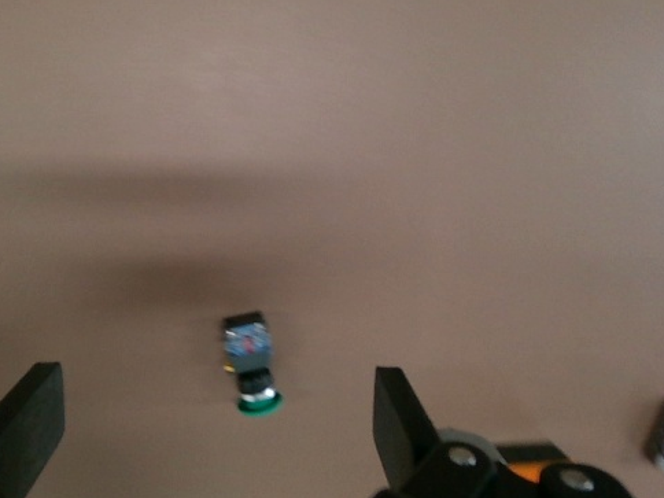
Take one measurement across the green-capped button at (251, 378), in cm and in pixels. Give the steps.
Real span ~ 8.2 cm
Edge pixels: (241, 315), (257, 414)
Span in the image = sqrt((257 - 241)**2 + (414 - 315)**2) = 100 px
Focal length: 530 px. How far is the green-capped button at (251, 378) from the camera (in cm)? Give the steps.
Distance = focal length * real span / span in the image = 530 * 8.2 / 100 = 43.5 cm
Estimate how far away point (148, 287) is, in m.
0.439
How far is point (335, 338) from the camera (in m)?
0.461
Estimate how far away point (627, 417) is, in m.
0.503
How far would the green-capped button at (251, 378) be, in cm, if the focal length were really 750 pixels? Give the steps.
Distance = focal length * real span / span in the image = 750 * 8.2 / 100 = 61.5 cm
